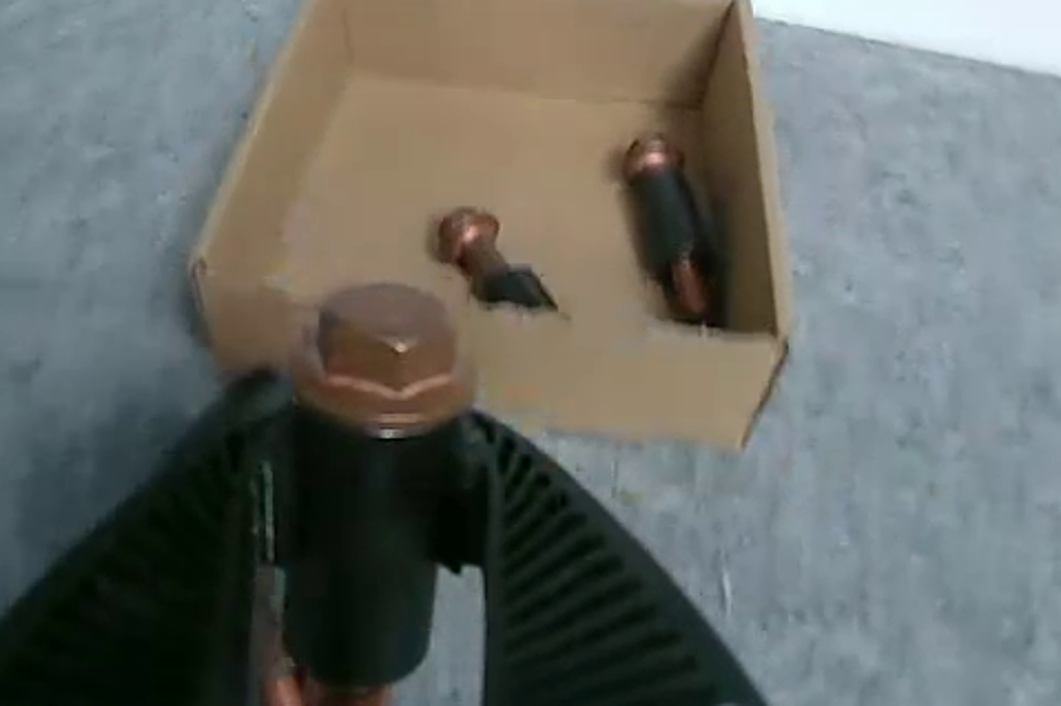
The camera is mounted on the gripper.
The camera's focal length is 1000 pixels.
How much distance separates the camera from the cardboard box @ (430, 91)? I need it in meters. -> Looking through the camera, the cardboard box @ (430, 91) is about 0.384 meters away.
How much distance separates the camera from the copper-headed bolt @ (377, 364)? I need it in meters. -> Looking through the camera, the copper-headed bolt @ (377, 364) is about 0.110 meters away.
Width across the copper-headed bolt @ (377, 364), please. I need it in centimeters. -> The real width of the copper-headed bolt @ (377, 364) is roughly 1.9 centimeters.
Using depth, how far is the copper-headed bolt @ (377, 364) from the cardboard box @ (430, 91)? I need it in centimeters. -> The distance separating the copper-headed bolt @ (377, 364) and the cardboard box @ (430, 91) is roughly 28.3 centimeters.
